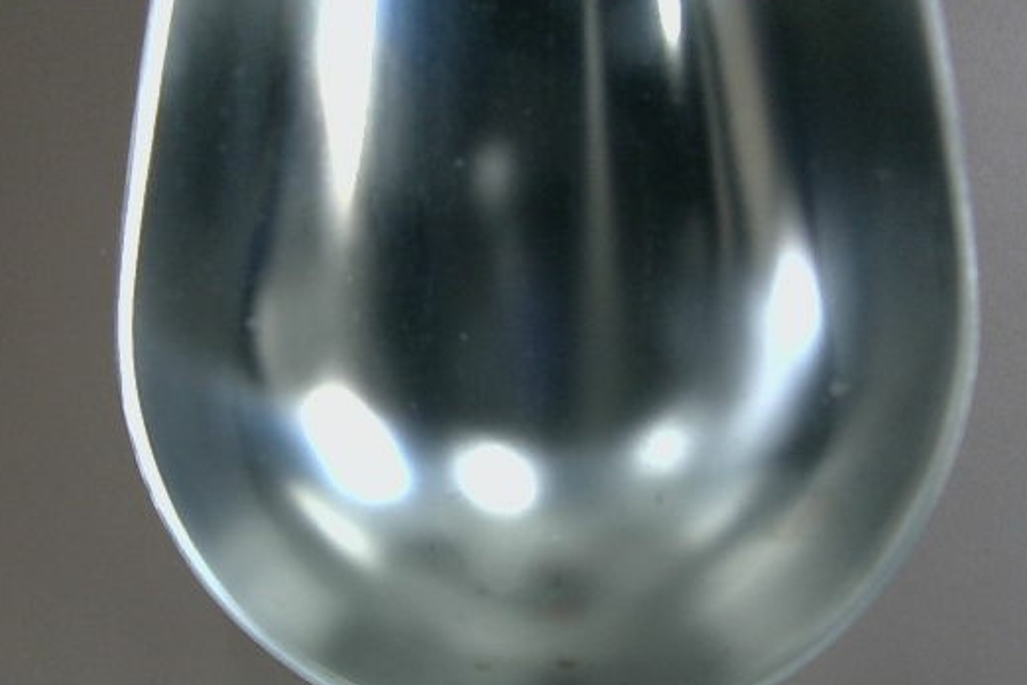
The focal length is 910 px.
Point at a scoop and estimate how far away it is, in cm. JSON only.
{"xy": [549, 319], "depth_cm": 12.2}
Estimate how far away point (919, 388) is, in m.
0.117
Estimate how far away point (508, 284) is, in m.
0.122
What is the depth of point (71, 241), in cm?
24.1
